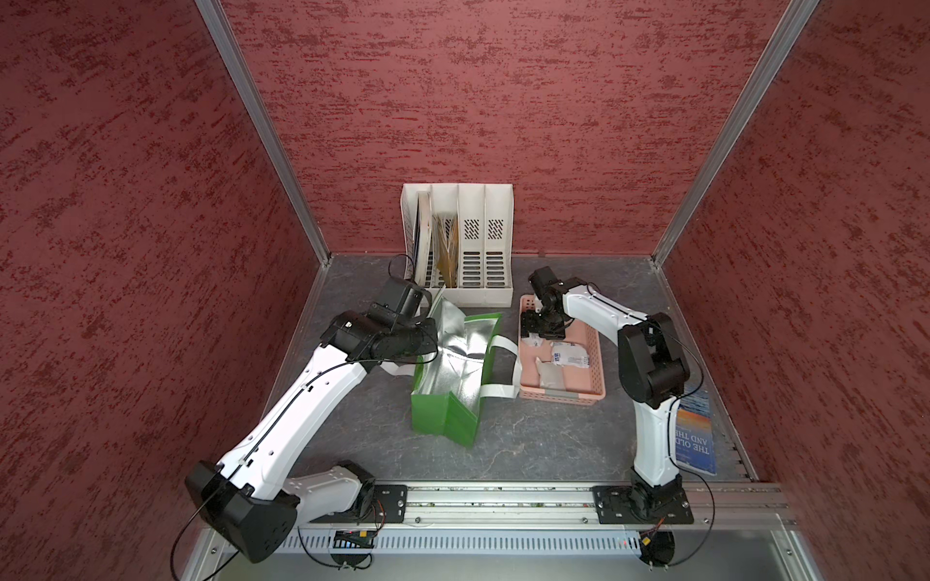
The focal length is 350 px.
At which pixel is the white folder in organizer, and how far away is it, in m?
(424, 244), 1.000 m
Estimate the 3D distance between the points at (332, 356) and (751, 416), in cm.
97.5
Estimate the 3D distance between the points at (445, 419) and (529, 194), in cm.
69.2
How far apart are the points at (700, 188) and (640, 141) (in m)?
0.252
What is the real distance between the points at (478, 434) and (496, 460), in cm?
7.0
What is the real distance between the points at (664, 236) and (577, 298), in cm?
68.6
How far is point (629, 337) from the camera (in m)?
0.550
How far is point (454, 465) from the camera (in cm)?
80.9
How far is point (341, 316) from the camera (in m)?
0.500
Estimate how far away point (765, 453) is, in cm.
82.0
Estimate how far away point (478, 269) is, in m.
1.193
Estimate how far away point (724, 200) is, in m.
0.958
